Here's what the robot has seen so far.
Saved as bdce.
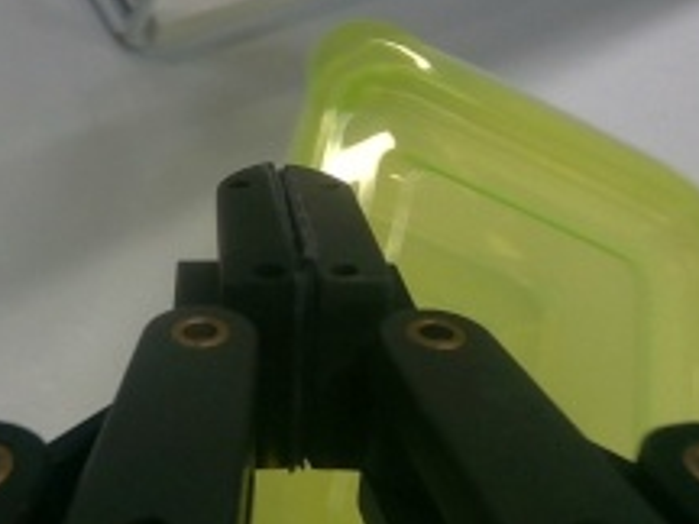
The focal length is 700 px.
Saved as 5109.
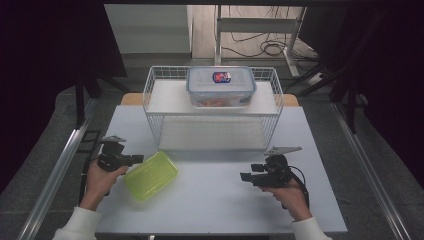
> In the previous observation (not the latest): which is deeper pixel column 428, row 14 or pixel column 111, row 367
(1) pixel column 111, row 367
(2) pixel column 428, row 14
2
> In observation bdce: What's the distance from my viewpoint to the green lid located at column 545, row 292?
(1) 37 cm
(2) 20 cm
2
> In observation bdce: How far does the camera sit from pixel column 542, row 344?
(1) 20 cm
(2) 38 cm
1
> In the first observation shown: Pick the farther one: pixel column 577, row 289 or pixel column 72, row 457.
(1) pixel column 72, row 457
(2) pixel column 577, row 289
2
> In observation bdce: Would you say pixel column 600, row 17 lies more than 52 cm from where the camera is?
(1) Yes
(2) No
2
